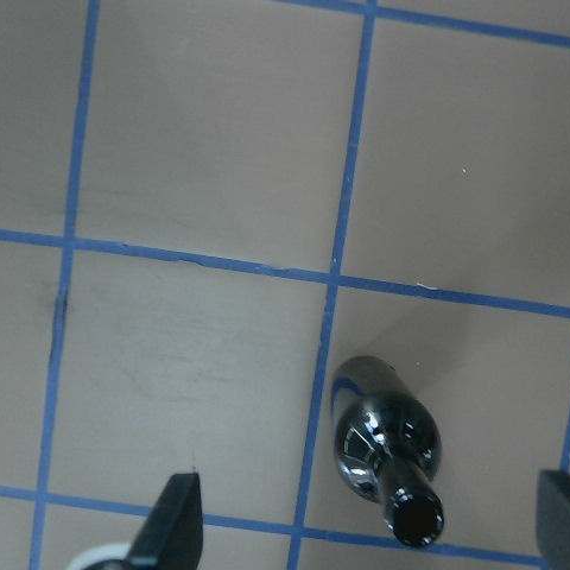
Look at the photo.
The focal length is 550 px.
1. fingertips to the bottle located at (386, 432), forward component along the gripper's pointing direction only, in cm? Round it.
About 18cm along the axis.
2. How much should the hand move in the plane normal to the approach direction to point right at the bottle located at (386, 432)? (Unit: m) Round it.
Move 0.03m to the right and 0.05m down.
